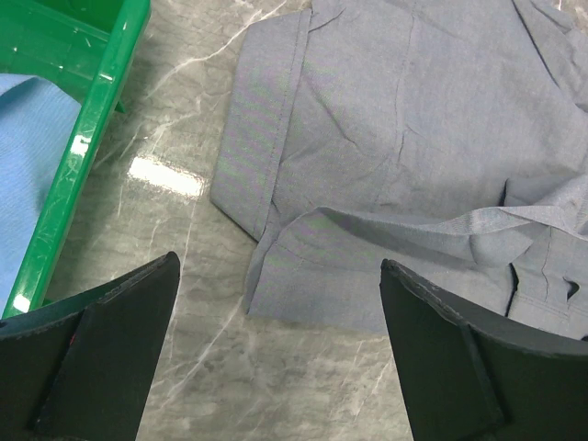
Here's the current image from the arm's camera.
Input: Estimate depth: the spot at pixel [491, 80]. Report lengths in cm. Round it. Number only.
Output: 33
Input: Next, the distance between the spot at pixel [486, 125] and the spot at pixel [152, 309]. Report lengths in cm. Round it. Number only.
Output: 33
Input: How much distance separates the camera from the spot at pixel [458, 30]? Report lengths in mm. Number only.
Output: 319
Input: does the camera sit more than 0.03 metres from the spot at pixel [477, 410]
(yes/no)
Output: yes
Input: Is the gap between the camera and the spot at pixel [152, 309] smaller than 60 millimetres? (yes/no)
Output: no
